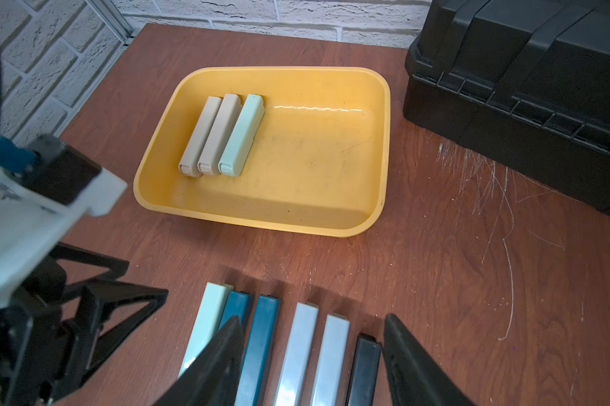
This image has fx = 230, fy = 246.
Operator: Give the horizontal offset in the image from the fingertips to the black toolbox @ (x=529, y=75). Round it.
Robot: Approximately 0.21 m right.
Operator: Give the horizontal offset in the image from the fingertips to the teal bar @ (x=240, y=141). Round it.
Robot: Approximately 0.13 m left.
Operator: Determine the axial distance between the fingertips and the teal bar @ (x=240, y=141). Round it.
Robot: The teal bar @ (x=240, y=141) is 0.31 m ahead.
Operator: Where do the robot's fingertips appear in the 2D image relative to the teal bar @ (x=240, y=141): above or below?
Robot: The robot's fingertips appear below the teal bar @ (x=240, y=141) in the 2D image.
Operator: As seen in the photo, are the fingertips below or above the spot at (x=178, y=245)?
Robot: In the photo, the fingertips are below the spot at (x=178, y=245).
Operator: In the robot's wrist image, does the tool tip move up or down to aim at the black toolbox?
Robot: Camera frame says up.
